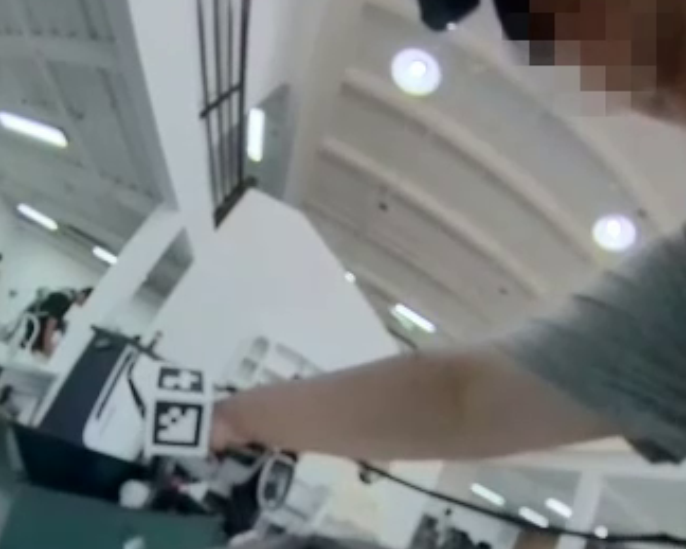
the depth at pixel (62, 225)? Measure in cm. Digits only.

467

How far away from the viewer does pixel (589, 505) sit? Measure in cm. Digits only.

281

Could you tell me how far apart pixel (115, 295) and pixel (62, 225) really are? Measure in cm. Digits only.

391

